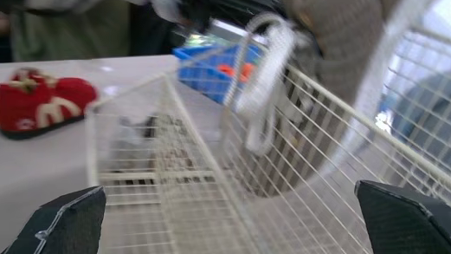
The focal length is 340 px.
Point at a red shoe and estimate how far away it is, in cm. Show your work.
Position in the image: (35, 102)
Endpoints: (32, 69), (54, 129)
Size in pixels = √((54 - 32)² + (129 - 69)²) = 64 px
Physical size ≈ 8.1 cm
Depth = focal length × physical size / size in pixels = 340 × 8.1 / 64 = 43.0 cm
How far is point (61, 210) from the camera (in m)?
0.07
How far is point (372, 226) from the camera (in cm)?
9.3
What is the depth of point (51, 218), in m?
0.07
